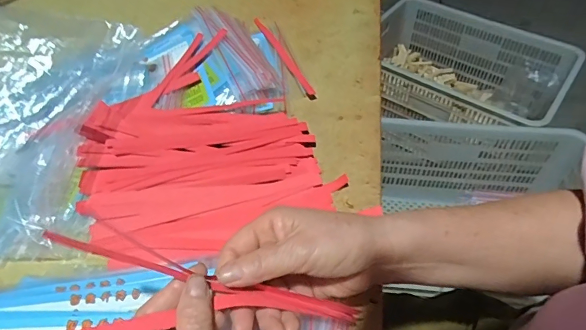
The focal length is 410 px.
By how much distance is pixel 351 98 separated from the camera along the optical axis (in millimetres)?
521

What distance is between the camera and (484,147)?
3.751ft

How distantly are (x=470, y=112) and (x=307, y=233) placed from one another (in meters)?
1.060

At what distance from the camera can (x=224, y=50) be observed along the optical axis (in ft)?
1.733

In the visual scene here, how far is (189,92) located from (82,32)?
0.132m

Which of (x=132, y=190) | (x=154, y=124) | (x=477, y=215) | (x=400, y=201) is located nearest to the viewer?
(x=477, y=215)

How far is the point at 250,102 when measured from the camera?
494 mm

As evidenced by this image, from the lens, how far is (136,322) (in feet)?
0.835

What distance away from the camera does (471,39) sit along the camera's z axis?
4.651ft

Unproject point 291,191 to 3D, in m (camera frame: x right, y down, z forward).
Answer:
(-0.002, 0.028, 0.433)

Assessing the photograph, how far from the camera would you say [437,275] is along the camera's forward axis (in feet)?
1.068

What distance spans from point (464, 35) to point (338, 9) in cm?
95.0

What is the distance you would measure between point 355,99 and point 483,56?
113.1 cm

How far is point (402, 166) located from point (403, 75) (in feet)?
0.886

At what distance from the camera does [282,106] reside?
0.514 metres

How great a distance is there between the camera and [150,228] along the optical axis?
0.411 metres

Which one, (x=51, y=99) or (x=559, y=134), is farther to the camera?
(x=559, y=134)

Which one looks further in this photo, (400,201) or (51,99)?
(400,201)

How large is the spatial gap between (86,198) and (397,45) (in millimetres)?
1369

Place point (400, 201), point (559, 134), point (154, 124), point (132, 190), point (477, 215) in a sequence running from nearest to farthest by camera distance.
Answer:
point (477, 215) → point (132, 190) → point (154, 124) → point (559, 134) → point (400, 201)

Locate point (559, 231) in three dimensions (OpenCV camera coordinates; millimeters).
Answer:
(217, 54, 337)

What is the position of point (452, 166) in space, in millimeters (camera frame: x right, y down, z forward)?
(467, 4, 1213)

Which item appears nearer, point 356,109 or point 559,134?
point 356,109
